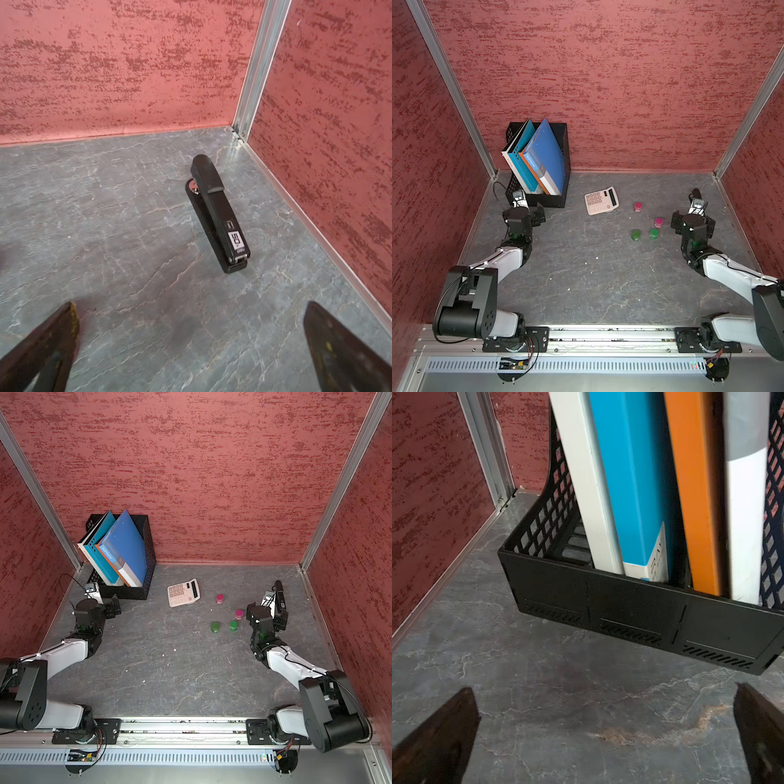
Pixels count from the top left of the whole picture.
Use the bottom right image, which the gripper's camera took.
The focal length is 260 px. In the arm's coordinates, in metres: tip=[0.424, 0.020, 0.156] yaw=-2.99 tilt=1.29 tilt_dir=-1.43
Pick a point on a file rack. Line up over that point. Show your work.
File rack: at (654, 614)
Spot straight below the gripper: (604, 775)
Error right in the picture ≈ 0.044 m
Error up in the picture ≈ 0.094 m
Picture right, in the arm's axes = (cos(yaw), sin(yaw)) = (cos(-2.99), sin(-2.99)) = (-0.989, -0.151)
Picture up, in the arm's axes = (-sin(yaw), cos(yaw)) = (0.151, -0.989)
Move = error right · picture right + error up · picture up = 0.044 · (-0.989, -0.151) + 0.094 · (0.151, -0.989) = (-0.029, -0.100) m
Target = tip + move = (0.424, 0.020) + (-0.029, -0.100) = (0.395, -0.080) m
Distance to move = √((-0.029)² + (-0.100)²) = 0.104 m
Lined up before the move (within 0.02 m)? 0.104 ≥ 0.02, so no
